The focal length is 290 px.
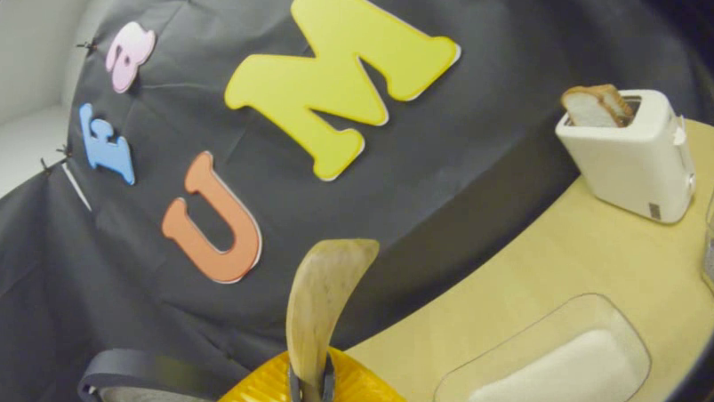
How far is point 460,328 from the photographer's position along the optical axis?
46.1 cm

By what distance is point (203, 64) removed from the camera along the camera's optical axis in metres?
0.511

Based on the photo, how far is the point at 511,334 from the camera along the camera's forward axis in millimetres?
359

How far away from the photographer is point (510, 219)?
0.524 metres

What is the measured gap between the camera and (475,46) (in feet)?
1.303

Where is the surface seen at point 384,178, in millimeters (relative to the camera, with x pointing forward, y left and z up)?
(531, -51, 48)

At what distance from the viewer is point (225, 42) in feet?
1.574

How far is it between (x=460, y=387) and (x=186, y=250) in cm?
76.1

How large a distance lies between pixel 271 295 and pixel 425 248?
1.339ft

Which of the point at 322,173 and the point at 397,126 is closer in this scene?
the point at 397,126

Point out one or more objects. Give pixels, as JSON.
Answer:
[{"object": "rice tub", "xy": [543, 389]}, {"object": "white toaster", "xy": [628, 153]}]

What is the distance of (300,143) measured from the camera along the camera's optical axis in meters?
0.538

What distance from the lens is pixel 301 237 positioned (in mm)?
611

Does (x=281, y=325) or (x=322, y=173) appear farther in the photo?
(x=281, y=325)

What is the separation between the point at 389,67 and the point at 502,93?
19.4cm

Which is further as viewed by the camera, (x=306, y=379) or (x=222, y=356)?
(x=222, y=356)

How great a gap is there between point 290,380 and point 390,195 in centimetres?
46.5

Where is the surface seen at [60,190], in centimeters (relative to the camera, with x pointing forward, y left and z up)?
(71.0, 114.7, 11.4)
